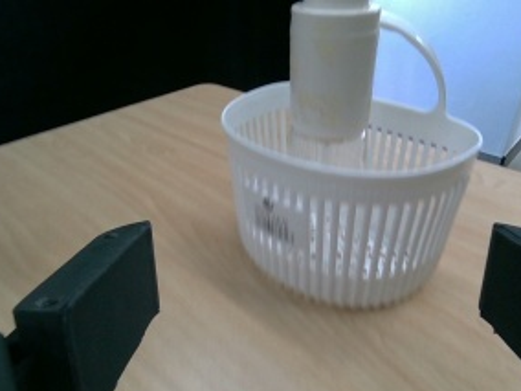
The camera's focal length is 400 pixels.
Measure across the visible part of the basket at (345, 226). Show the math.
Physical size ≈ 13.4 cm
Opposite edges: (233, 191), (459, 202)
Size in pixels = √((459 − 233)² + (202 − 191)²) = 226 px
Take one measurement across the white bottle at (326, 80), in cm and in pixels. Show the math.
Physical size ≈ 4.3 cm
Opposite edges: (290, 77), (370, 84)
Size in pixels = √((370 − 290)² + (84 − 77)²) = 80 px
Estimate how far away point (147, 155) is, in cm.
44.0
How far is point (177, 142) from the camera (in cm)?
46.7
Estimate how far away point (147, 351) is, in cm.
23.2
